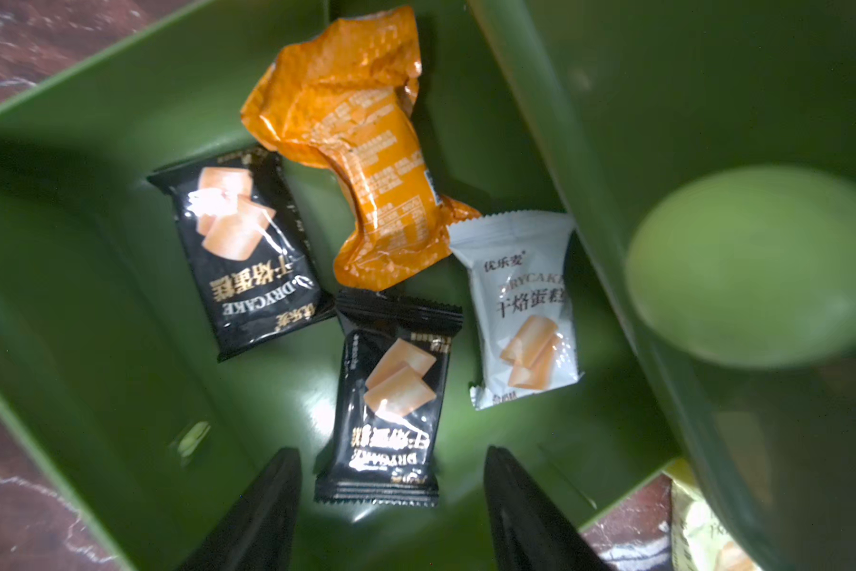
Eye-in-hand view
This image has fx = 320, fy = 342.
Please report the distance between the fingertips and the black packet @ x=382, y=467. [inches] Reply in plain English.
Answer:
I estimate 1.8 in.
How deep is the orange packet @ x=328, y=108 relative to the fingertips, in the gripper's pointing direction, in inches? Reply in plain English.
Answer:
Roughly 2.5 in ahead of the tips.
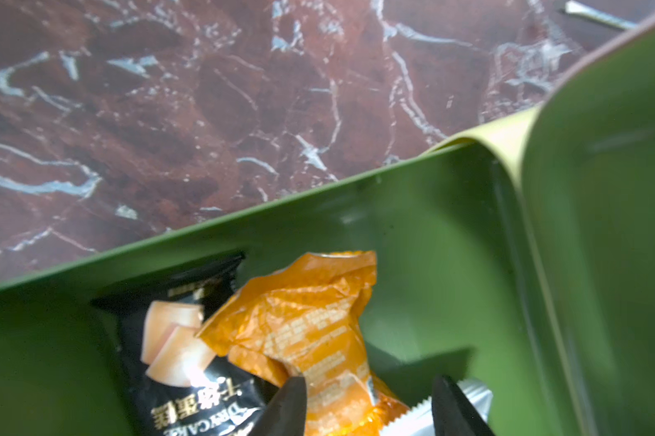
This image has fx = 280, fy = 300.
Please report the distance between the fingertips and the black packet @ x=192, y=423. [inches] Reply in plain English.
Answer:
I estimate 2.8 in.
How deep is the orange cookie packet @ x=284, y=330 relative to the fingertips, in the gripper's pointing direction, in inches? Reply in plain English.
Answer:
Roughly 0.5 in ahead of the tips.
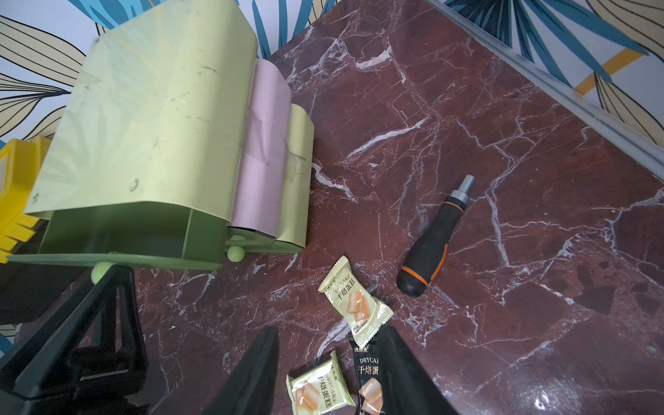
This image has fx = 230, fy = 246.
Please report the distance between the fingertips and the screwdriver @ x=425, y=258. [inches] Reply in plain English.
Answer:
I estimate 7.7 in.
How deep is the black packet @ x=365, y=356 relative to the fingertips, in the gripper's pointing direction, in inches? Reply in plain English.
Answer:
Roughly 4.1 in ahead of the tips.
